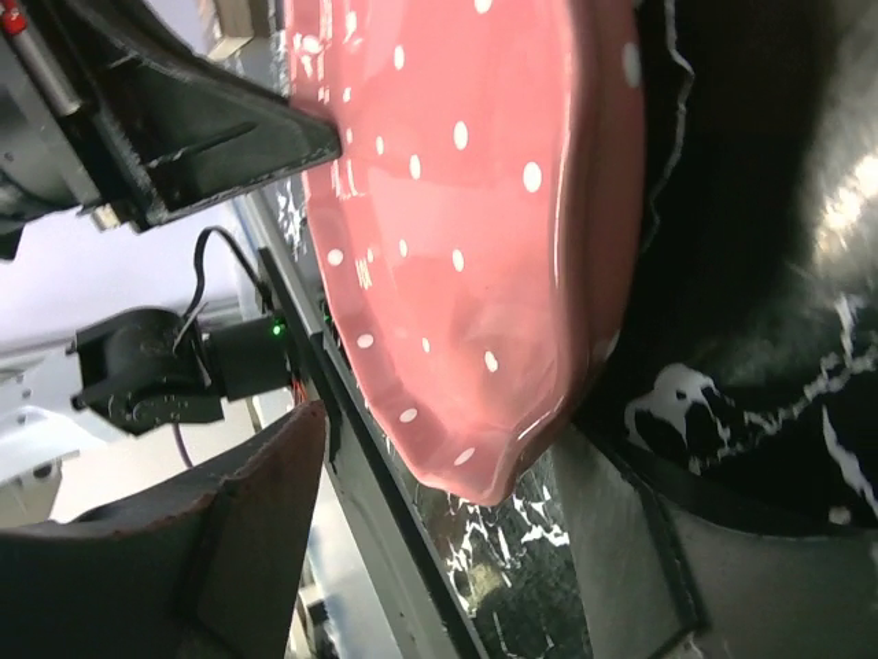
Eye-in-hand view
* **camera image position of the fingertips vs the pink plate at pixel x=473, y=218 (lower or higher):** lower
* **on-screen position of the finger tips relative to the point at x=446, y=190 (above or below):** below
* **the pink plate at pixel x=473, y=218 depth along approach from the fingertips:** 39 mm
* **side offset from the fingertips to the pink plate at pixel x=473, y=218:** 10 mm right
